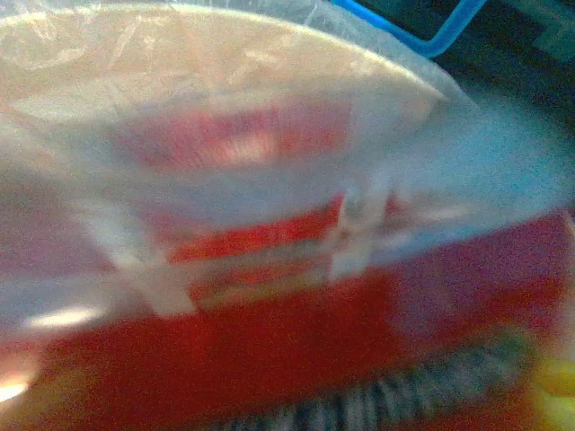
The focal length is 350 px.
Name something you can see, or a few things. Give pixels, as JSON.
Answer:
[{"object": "red-labelled bottle", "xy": [270, 360]}]

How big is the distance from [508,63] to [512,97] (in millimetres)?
38

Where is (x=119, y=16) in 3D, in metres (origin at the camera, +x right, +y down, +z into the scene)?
(-0.052, -0.063, 0.107)

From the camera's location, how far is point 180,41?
11.7cm

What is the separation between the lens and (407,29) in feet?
1.098

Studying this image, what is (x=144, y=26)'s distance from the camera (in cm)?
11.1

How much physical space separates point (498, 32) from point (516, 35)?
0.56 inches

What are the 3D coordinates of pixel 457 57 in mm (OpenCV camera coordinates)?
(162, -155, 335)

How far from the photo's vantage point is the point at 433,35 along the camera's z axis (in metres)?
0.328

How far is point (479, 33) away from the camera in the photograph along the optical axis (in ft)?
1.013

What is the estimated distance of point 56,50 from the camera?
10.6 cm

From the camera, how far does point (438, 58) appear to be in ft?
1.129

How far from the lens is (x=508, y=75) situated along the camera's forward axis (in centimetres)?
32.6
